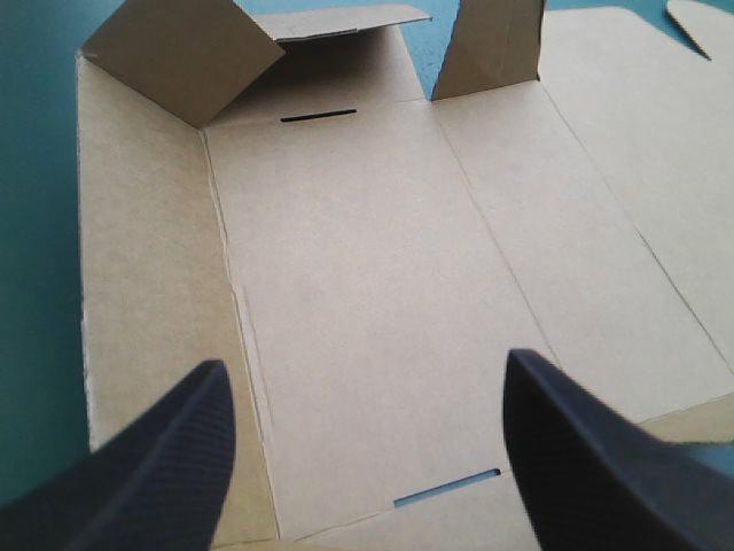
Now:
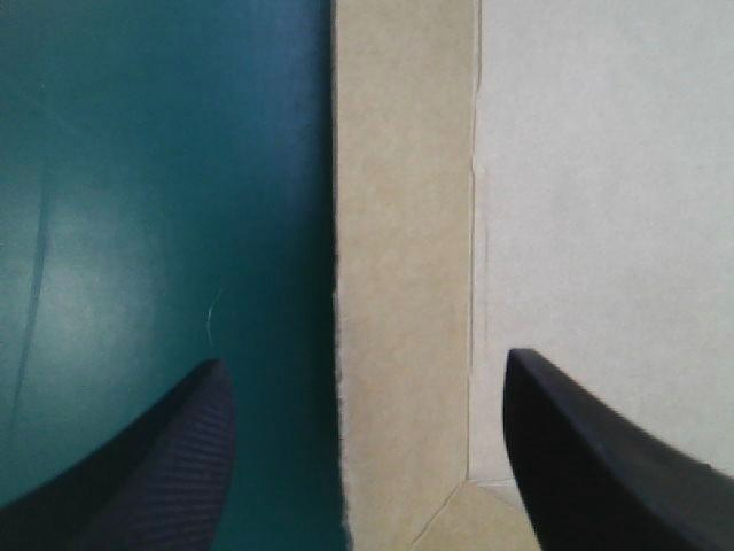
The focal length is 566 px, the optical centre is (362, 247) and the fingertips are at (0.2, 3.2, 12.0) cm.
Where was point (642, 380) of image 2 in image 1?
[410, 409]
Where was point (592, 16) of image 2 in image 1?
[293, 194]
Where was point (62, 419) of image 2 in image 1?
out of view
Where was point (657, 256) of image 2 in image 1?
[386, 316]
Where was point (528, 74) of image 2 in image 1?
[259, 229]
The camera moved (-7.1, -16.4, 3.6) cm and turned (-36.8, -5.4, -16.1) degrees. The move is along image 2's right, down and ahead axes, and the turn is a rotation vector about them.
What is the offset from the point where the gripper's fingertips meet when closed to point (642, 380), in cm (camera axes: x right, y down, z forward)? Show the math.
In image 1: (410, 409)
Lens distortion: small
With the camera's turn undone = (410, 409) rotated by (36.8, 5.4, 16.1) degrees = (472, 52)
Shift in y = 52 − 380 = -328 px
Pixels from centre = 52 − 247 = -195 px
Depth = (focal length × move down − pixels from centre × move ahead) / shift = (566 × (-16.4) − (-195) × 3.6) / (-328) = (-9282.4 − (-702)) / (-328) = -8580.4 / (-328) = 26.2 cm
Right of the camera ≈ 12.8 cm
Down from the camera ≈ 6.1 cm
Offset = (right, down, depth) − fingertips = (12.8, 6.1, 26.2) − (0.2, 3.2, 12.0) = (12.6, 2.9, 14.2) cm
Is that point where the fingertips would close? no
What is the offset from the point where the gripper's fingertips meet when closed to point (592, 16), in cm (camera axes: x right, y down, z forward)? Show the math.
In image 1: (293, 194)
Lens distortion: small
With the camera's turn undone = (293, 194) rotated by (36.8, 5.4, 16.1) degrees = (421, -275)
Shift in y = -275 − 16 = -291 px
Pixels from centre = -275 − 247 = -522 px
Depth = (focal length × move down − pixels from centre × move ahead) / shift = (566 × (-16.4) − (-522) × 3.6) / (-291) = (-9282.4 − (-1879.2)) / (-291) = -7403.2 / (-291) = 25.4 cm
Right of the camera ≈ 10.2 cm
Down from the camera ≈ -10.2 cm
Offset = (right, down, depth) − fingertips = (10.2, -10.2, 25.4) − (0.2, 3.2, 12.0) = (10.0, -13.4, 13.4) cm
Is that point where the fingertips would close? no
